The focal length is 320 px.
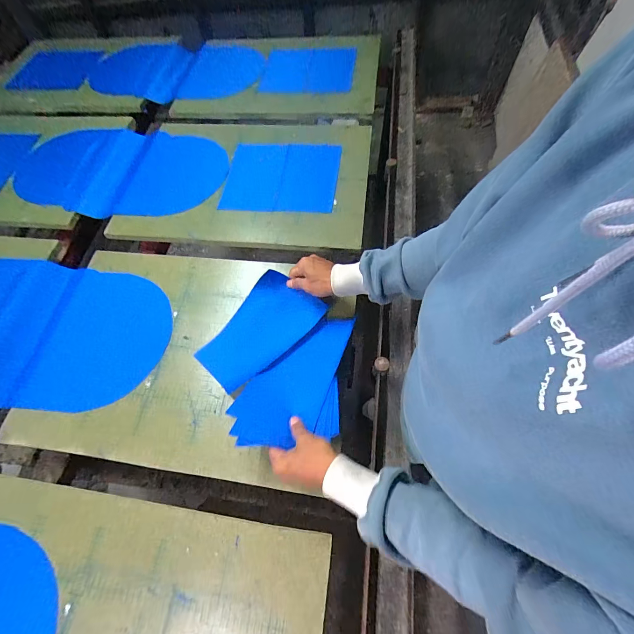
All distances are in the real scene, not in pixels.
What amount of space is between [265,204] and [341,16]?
3.206ft

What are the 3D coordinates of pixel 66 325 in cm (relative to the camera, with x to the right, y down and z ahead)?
(-58.0, 2.1, 72.4)

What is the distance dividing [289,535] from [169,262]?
1.972 feet

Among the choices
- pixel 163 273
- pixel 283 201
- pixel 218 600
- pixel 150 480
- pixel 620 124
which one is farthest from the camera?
pixel 283 201

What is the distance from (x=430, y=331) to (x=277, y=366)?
0.996ft

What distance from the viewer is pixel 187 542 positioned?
0.485 metres

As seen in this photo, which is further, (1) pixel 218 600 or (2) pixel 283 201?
(2) pixel 283 201

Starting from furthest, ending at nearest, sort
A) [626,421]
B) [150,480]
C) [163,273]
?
[163,273] → [150,480] → [626,421]

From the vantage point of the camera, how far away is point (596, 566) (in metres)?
0.165

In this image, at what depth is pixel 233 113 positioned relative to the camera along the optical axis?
93.4cm

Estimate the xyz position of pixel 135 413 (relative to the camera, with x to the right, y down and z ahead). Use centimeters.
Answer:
(-34.2, 18.3, 58.7)

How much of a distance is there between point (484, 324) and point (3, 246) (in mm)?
1059

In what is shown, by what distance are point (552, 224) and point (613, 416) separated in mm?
141

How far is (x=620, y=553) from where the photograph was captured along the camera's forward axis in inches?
6.24

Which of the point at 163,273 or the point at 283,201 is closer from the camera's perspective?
the point at 163,273

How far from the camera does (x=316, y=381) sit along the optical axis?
55.0cm

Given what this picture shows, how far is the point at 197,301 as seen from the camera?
69.4 centimetres

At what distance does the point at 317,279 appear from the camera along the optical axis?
0.574 m

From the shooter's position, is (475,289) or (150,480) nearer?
(475,289)

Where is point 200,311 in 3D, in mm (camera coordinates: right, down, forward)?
(-252, -10, 682)

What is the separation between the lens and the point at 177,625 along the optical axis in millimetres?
439

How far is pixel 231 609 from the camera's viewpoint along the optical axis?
44.6 cm

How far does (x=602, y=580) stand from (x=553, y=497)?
44 mm
